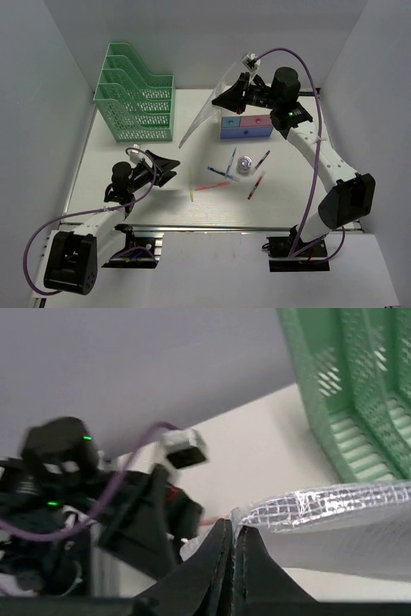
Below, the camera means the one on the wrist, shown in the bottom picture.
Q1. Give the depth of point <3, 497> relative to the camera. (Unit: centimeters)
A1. 46.4 cm

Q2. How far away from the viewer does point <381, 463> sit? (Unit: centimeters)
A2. 58.1 cm

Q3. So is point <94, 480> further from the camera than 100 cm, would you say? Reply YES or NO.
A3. NO

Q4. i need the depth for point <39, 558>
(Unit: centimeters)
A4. 55.8 cm

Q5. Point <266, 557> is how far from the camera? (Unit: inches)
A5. 4.0 in

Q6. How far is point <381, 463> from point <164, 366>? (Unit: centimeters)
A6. 43.2 cm

